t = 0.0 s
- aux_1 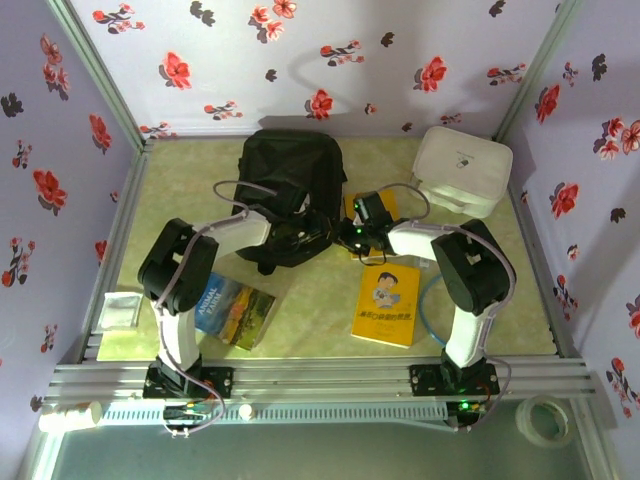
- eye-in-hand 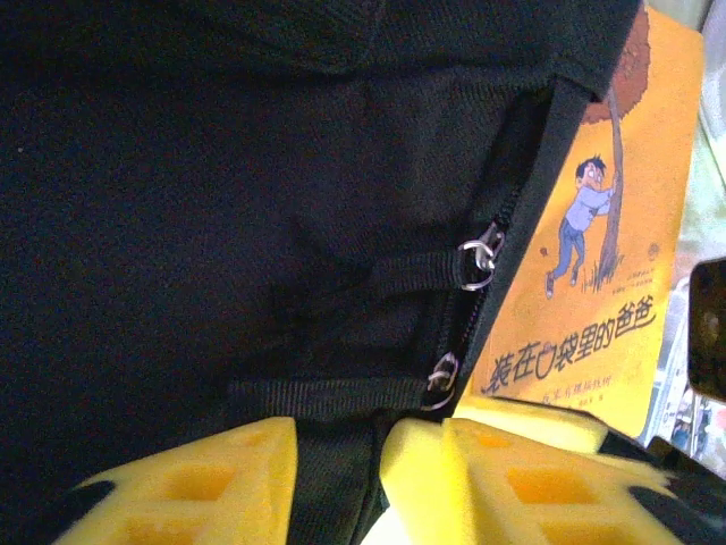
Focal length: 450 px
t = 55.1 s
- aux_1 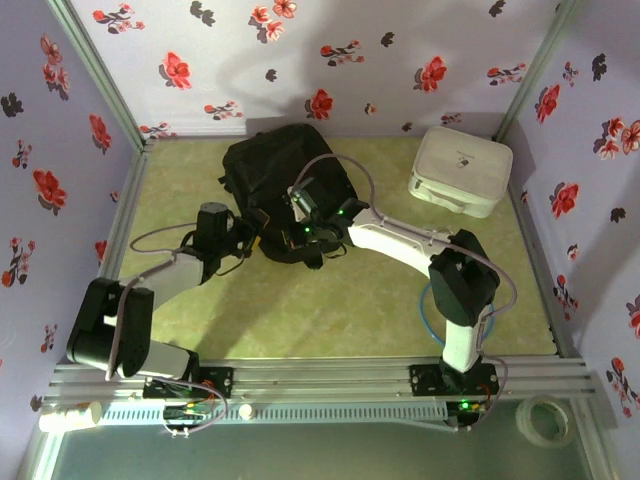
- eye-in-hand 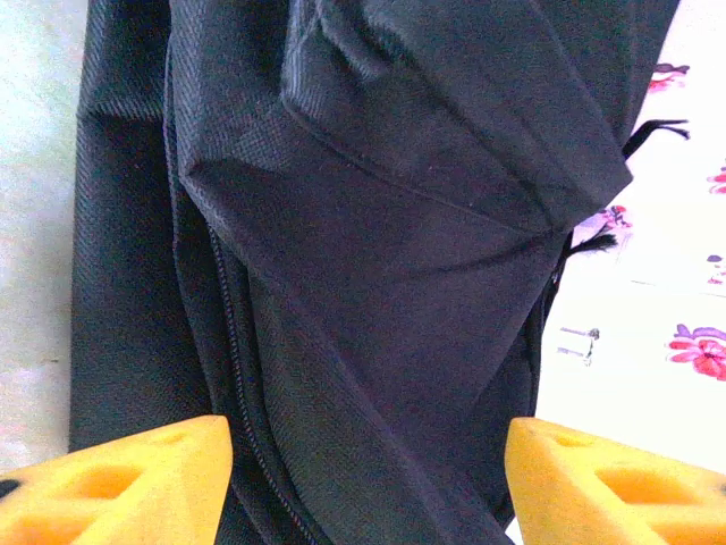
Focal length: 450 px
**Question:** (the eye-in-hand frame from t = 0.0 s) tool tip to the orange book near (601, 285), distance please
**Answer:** About 16.4 centimetres from the orange book near (601, 285).

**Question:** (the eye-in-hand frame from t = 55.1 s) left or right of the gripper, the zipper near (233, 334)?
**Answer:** Confirmed: left.

